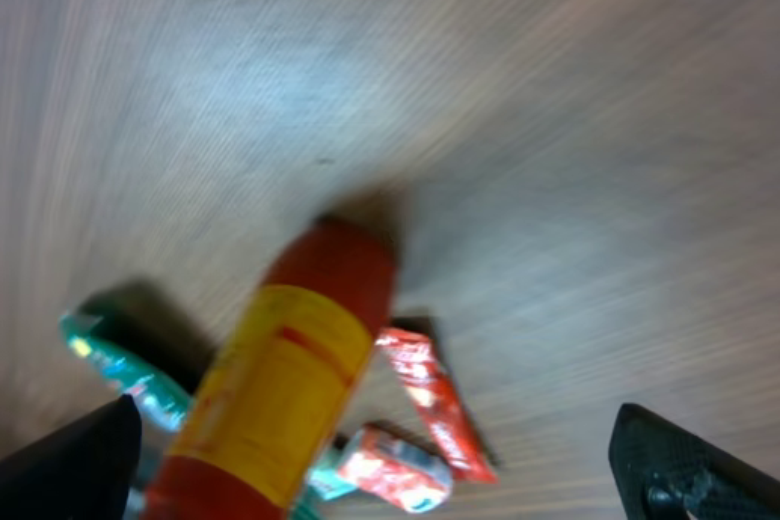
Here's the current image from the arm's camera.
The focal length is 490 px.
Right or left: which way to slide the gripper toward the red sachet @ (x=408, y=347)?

Right.

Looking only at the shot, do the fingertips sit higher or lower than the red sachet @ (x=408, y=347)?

In the shot, the fingertips appear lower than the red sachet @ (x=408, y=347).

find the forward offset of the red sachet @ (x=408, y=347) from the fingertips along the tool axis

6 inches.

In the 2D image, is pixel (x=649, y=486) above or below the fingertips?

In the 2D image, pixel (x=649, y=486) is below the fingertips.

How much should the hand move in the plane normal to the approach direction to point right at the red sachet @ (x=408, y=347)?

Right: 1 inch, down: 4 inches.

